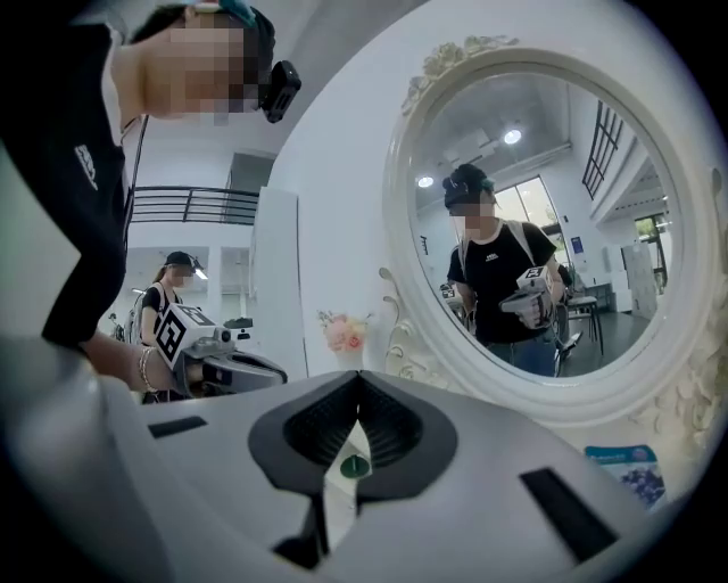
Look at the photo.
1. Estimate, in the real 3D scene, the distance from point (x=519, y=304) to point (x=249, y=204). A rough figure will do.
The distance is about 436 centimeters.
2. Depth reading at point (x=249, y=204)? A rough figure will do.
311 centimeters, roughly.
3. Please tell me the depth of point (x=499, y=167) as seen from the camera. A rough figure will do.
Point (x=499, y=167) sits about 20 centimeters away.
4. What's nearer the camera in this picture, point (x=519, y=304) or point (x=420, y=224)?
Point (x=519, y=304), I think.
